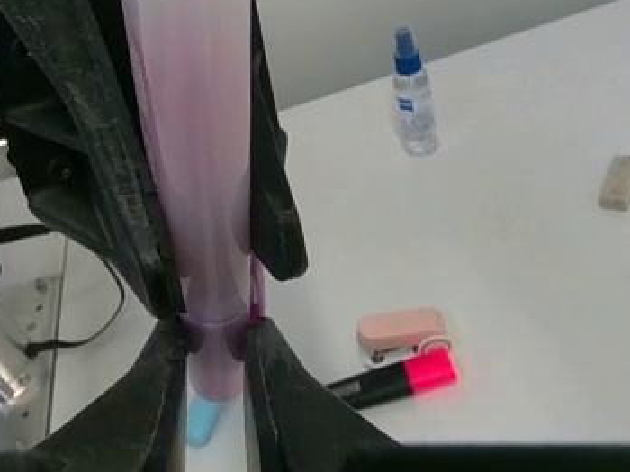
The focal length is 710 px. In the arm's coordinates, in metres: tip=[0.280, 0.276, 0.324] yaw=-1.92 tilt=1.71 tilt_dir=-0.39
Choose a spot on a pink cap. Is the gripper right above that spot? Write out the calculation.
Pink cap: pixel (431, 370)
Spot straight below the gripper: (217, 334)
Error right in the image ≈ 0.060 m
Error up in the image ≈ 0.210 m, ignoring height (the point only appears below the landing spot because of the viewpoint)
Image right, in the arm's axes = (cos(yaw), sin(yaw)) = (cos(-1.92), sin(-1.92)) = (-0.342, -0.940)
Image up, in the arm's axes = (-sin(yaw), cos(yaw)) = (0.940, -0.342)
Move = error right × image right + error up × image up = 0.060 × (-0.342, -0.940) + 0.210 × (0.940, -0.342) = (0.177, -0.128) m
New position = tip + move = (0.280, 0.276) + (0.177, -0.128) = (0.457, 0.148) m
Distance to move = √(0.177² + (-0.128)²) = 0.218 m
Lined up (within 0.02 m)? 0.218 ≥ 0.02, so no
